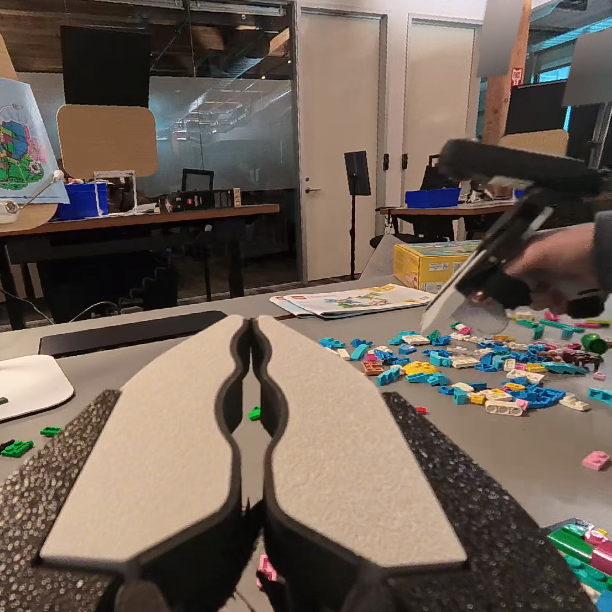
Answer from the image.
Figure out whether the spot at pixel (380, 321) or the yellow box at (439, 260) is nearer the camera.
spot at pixel (380, 321)
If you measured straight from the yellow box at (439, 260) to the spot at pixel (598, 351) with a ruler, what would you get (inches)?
12
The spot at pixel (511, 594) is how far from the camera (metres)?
0.06
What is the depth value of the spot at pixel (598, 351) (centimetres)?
45
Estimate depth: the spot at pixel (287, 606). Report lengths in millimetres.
170
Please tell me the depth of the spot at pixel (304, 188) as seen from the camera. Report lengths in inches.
176
